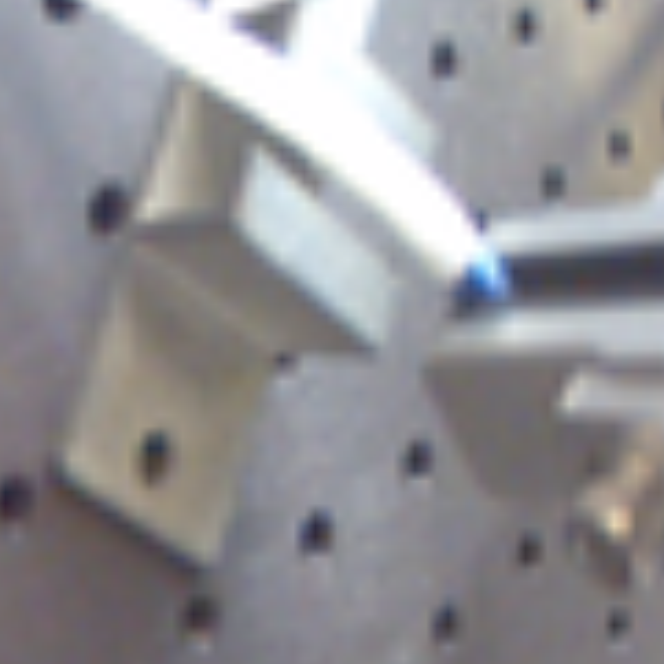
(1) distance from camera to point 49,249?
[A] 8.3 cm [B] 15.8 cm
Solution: B
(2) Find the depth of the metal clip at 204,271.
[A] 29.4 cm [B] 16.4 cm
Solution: B
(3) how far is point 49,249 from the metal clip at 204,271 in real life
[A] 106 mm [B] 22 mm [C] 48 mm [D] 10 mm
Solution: B
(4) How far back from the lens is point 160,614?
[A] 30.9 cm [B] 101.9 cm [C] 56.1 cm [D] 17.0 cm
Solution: D
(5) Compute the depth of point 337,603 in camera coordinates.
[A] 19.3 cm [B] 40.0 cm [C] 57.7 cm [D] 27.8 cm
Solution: A
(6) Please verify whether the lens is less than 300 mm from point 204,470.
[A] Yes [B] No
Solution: A
